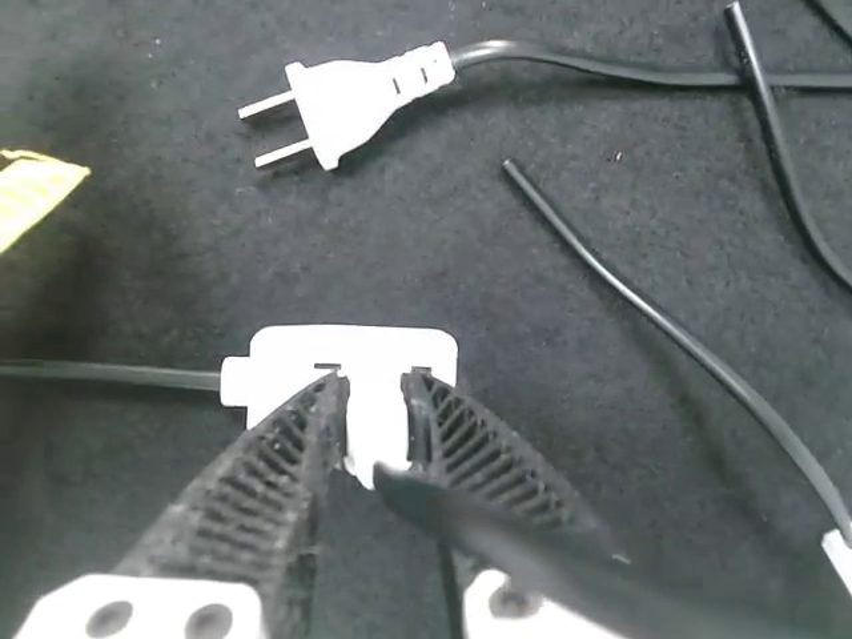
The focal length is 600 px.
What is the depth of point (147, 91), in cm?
15.2
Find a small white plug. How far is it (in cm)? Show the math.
Location: (344, 99)
Edges: (341, 60), (354, 148)
Span in pixels = √((354 - 341)² + (148 - 60)²) = 89 px
True span ≈ 2.1 cm
Distance = focal length × true span / span in pixels = 600 × 2.1 / 89 = 14.2 cm
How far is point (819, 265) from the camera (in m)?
0.167
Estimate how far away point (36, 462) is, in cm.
15.4
